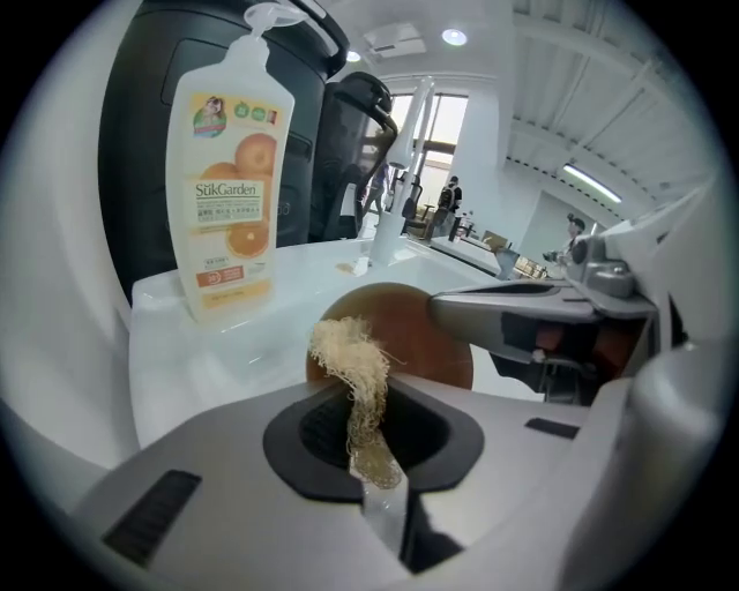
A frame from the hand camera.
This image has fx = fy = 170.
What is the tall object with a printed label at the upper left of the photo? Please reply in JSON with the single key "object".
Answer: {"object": "pump bottle"}
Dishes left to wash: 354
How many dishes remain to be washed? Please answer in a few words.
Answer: 354 dishes
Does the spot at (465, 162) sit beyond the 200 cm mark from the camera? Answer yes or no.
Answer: yes
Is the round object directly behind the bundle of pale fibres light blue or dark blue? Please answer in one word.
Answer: Brown
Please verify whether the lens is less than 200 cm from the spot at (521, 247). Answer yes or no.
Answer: no
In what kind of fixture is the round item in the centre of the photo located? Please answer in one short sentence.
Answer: It is in a white sink.
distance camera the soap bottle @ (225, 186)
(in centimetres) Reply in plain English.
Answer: The depth is 9.7 cm.
